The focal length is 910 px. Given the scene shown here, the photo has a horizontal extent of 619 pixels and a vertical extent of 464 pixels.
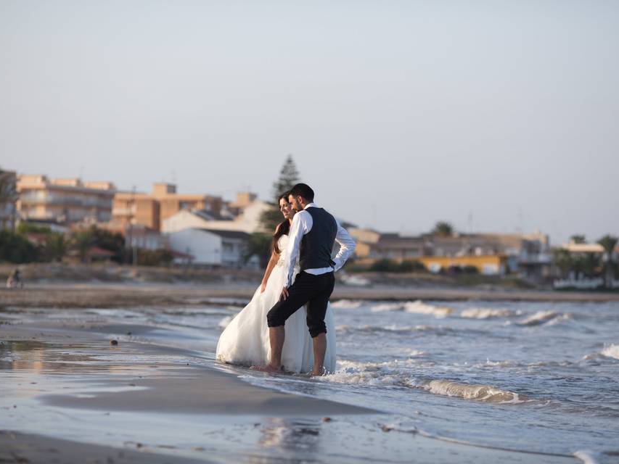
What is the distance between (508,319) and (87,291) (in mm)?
18931

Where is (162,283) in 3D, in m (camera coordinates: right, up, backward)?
(-9.56, -3.32, -58.88)

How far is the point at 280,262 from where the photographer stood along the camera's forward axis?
8277 millimetres

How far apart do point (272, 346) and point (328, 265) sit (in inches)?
34.4

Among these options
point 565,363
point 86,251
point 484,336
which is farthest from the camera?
point 86,251

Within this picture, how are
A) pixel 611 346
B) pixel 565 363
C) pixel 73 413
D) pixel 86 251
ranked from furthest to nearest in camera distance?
pixel 86 251 → pixel 611 346 → pixel 565 363 → pixel 73 413

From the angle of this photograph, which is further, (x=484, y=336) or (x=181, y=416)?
(x=484, y=336)

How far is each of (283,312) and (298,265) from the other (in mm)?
439

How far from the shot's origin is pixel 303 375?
26.6ft

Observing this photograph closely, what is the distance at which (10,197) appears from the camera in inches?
2768

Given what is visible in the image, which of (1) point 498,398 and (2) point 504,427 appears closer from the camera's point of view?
(2) point 504,427

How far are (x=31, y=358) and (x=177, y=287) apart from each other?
48076 millimetres

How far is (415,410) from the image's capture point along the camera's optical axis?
6.27m

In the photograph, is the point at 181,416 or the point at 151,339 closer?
the point at 181,416

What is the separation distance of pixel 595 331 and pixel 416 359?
12.6 meters

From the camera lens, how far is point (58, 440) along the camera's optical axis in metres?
4.20

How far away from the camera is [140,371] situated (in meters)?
6.91

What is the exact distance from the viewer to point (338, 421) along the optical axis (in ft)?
17.4

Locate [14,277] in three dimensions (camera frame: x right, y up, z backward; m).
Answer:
(-12.47, -1.92, -38.38)

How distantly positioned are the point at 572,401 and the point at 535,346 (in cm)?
862

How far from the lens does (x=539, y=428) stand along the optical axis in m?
5.98

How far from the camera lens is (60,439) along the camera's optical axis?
4.22 metres

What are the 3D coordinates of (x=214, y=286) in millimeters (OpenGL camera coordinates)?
(-6494, -3744, -61943)
